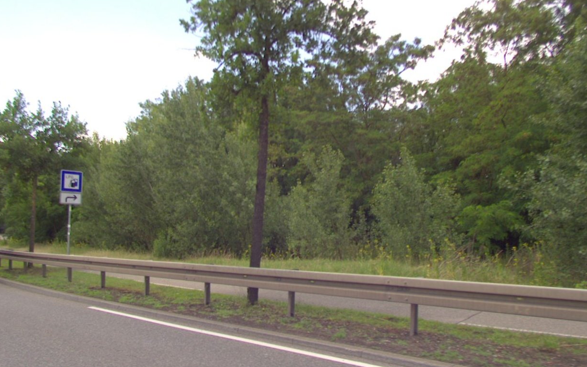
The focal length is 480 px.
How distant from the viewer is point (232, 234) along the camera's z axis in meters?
18.7

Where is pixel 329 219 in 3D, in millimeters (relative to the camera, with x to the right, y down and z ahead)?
(1218, 1203, 16421)

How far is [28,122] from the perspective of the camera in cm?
1597

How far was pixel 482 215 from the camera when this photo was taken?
1852cm

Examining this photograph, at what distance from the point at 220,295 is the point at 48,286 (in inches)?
198

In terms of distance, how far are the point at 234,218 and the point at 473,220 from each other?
945cm

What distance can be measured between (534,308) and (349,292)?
2112 mm

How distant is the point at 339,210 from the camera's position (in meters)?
16.7

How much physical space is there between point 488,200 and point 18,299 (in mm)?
17987

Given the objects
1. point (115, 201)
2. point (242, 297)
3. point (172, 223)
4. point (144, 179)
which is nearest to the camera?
point (242, 297)

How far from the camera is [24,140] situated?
15.5m

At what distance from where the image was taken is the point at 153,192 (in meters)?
22.0

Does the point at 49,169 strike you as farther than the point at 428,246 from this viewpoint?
Yes

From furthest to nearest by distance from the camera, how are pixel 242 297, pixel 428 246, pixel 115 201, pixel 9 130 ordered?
1. pixel 115 201
2. pixel 9 130
3. pixel 428 246
4. pixel 242 297

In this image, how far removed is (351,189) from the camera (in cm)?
2302

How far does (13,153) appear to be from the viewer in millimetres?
15773

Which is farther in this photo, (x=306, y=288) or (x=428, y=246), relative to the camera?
(x=428, y=246)

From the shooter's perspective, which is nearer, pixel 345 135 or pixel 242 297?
pixel 242 297

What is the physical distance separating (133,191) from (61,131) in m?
5.77

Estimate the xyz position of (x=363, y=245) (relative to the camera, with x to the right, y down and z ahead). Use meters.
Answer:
(2.89, 2.51, 19.85)

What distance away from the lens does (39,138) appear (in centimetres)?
1648

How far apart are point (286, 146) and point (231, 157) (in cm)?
1535

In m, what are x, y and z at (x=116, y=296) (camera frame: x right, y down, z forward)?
(-3.82, 2.37, 10.01)
